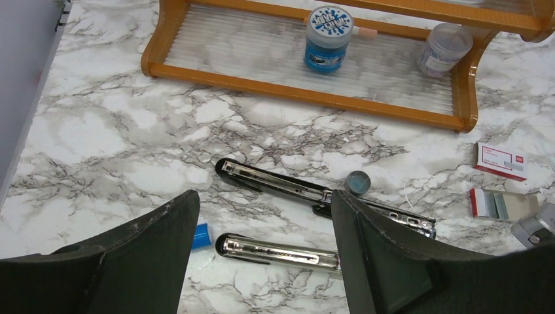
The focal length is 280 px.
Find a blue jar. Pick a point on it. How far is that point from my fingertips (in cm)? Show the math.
Where the fingertips would meet: at (266, 196), depth ≈ 14.9 cm
Blue jar: at (330, 24), depth ≈ 38.8 cm
Ahead = object depth − fingertip depth = 38.8 − 14.9 = 23.9 cm
Right of the fingertips ≈ 7.6 cm
Down from the fingertips ≈ -20.6 cm
Total distance = √(ahead² + right² + down²) = √(23.9² + 7.6² + (-20.6)²) = 32.5 cm
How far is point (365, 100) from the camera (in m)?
0.442
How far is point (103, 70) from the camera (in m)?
0.451
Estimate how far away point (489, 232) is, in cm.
36.6
